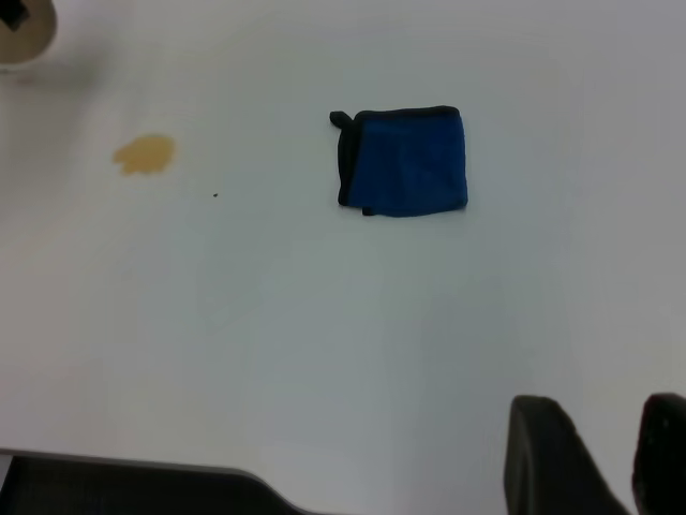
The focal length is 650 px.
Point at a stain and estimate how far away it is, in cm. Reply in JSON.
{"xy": [144, 155], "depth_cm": 61.6}
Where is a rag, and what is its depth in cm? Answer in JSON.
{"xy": [407, 159], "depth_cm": 58.8}
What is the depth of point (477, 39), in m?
0.675
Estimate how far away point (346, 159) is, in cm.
59.6
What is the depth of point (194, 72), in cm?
66.7
